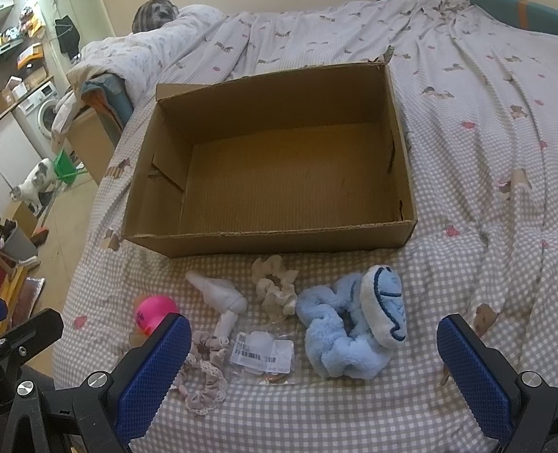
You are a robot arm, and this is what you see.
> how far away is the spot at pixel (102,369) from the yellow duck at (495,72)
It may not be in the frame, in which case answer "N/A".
N/A
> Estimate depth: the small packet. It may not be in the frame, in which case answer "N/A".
It's 245 mm away.
